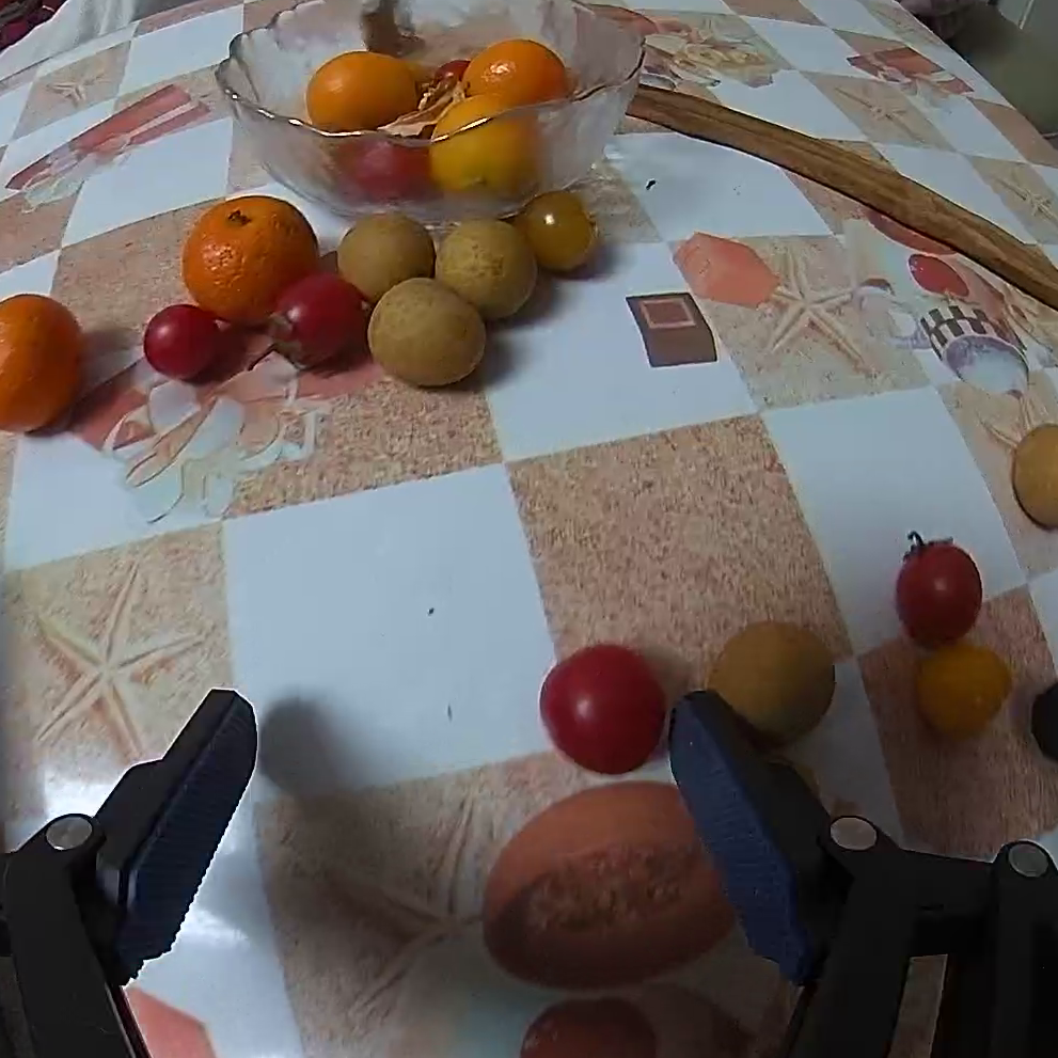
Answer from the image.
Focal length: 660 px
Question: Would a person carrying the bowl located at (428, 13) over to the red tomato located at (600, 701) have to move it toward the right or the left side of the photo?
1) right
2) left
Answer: 1

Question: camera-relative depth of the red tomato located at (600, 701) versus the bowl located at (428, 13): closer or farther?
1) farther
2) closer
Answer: 2

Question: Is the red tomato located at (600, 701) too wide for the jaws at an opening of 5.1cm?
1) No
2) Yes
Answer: 1

